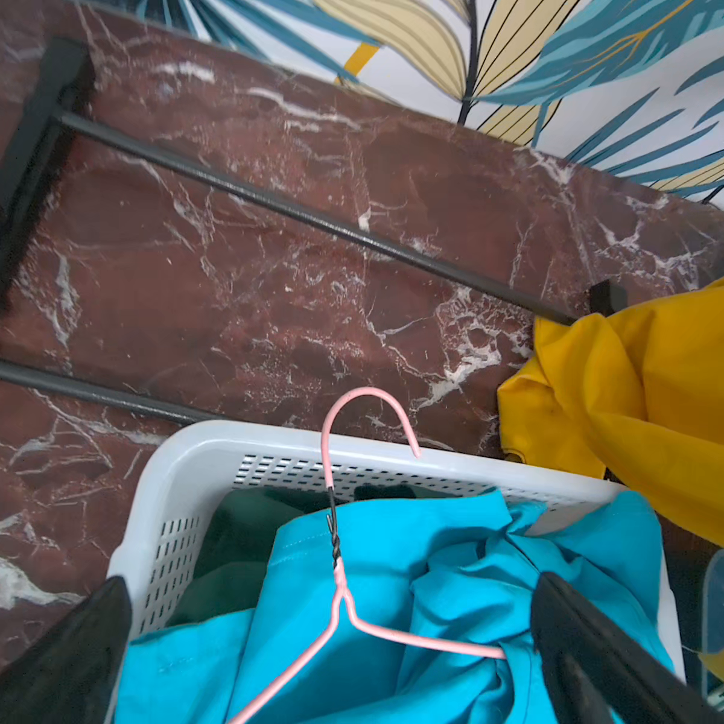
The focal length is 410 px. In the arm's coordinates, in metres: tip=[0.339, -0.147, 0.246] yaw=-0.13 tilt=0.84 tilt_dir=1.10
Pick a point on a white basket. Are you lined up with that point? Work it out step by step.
White basket: at (217, 458)
Where the gripper would land, going straight down: (228, 530)
Error right in the picture ≈ -0.016 m
Error up in the picture ≈ 0.039 m
Picture right, in the arm's axes = (cos(yaw), sin(yaw)) = (cos(-0.13), sin(-0.13)) = (0.992, -0.130)
Picture up, in the arm's axes = (-sin(yaw), cos(yaw)) = (0.130, 0.992)
Move = error right × picture right + error up × picture up = -0.016 × (0.992, -0.130) + 0.039 × (0.130, 0.992) = (-0.011, 0.041) m
New position = tip + move = (0.339, -0.147) + (-0.011, 0.041) = (0.328, -0.106) m
Length of the move = √((-0.011)² + 0.041²) = 0.042 m
Lined up (within 0.02 m)? 0.042 ≥ 0.02, so no
